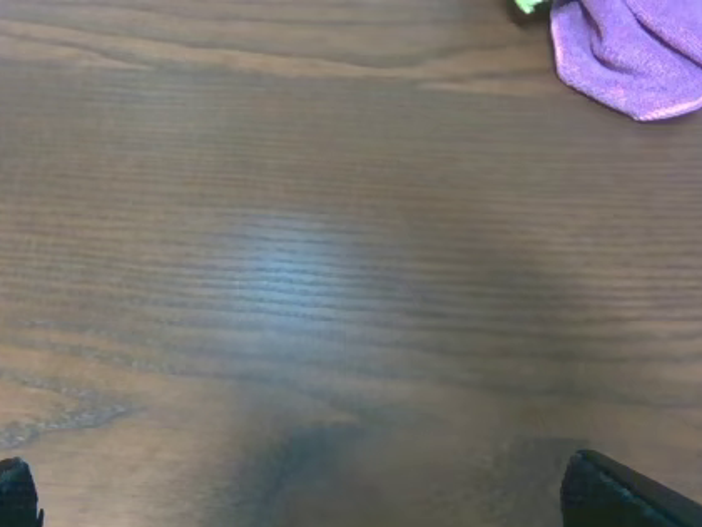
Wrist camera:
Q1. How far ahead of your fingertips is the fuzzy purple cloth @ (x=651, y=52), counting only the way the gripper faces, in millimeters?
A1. 226

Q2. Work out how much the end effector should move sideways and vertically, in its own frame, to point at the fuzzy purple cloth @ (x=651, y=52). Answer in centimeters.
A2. 18.1 to the right / 7.2 up

